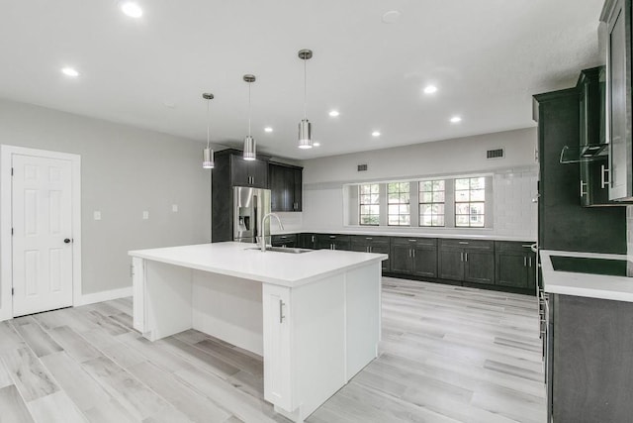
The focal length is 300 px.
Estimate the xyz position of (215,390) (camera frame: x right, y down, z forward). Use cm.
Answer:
(-73, 128, 218)

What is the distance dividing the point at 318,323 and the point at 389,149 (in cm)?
495

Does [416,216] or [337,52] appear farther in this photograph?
[416,216]

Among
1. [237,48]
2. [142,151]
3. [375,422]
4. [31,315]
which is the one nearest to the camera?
[375,422]

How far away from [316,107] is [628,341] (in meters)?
3.43

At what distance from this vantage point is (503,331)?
10.7ft

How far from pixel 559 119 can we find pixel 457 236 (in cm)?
262

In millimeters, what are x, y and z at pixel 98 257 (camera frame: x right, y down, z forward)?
(-3120, 651, 4352)

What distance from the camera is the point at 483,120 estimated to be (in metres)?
4.42

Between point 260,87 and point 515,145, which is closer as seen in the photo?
point 260,87

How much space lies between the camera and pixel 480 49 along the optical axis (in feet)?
8.25

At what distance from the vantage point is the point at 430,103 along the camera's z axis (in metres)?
3.73

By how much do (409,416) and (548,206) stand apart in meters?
2.38

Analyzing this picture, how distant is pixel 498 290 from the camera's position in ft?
16.1

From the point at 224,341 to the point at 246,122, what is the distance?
2967 mm

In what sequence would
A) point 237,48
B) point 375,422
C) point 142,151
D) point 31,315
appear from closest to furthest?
point 375,422 → point 237,48 → point 31,315 → point 142,151

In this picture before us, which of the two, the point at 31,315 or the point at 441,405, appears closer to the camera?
the point at 441,405

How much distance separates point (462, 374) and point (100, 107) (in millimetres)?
4889

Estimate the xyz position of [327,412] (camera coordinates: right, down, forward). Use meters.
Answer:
(0.07, 1.30, 1.97)

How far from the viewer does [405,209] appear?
6.48 meters

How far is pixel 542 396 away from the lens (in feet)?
6.90

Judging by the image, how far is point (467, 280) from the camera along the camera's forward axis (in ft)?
16.8

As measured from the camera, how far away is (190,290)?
3357 millimetres
